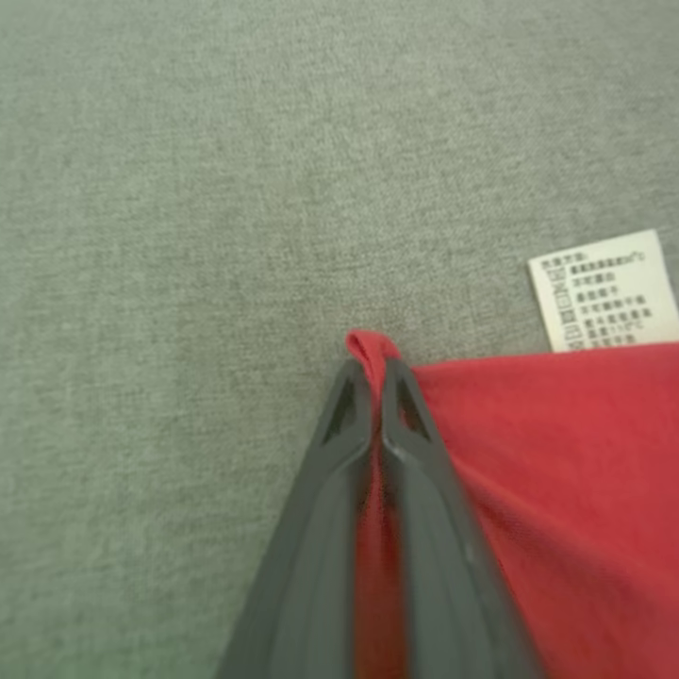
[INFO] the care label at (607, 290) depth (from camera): 98 millimeters
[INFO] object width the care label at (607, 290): 30 millimeters
